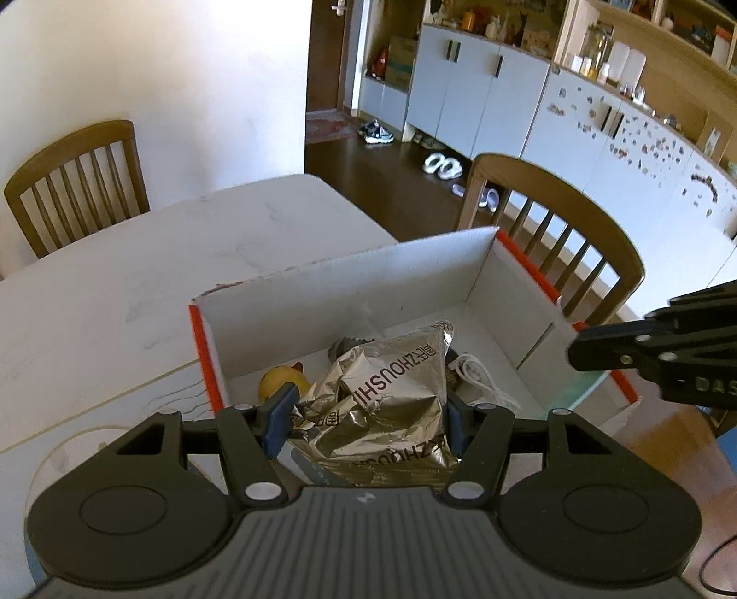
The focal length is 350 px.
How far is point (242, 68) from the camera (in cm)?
84.6
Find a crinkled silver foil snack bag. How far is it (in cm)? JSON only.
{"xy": [369, 423], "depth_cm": 11.4}
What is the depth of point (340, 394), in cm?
12.0
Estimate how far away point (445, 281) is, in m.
0.334
